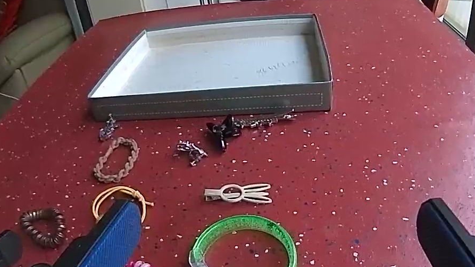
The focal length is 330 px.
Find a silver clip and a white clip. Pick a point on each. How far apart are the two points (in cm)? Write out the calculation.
Silver clip: at (191, 151), depth ≈ 30.9 cm
White clip: at (238, 194), depth ≈ 26.7 cm
Offset across the image ≈ 6.0 cm
Depth offset = 30.9 − 26.7 = 4.2 cm
Total distance = √(offset across the image² + depth offset²) = √(6.0² + 4.2²) = 7.3 cm
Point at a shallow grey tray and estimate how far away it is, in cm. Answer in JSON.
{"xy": [211, 105], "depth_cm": 35.0}
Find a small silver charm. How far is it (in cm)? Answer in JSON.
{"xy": [107, 128], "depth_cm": 35.0}
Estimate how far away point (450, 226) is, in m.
0.081
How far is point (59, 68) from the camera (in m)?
0.529
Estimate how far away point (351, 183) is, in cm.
27.1
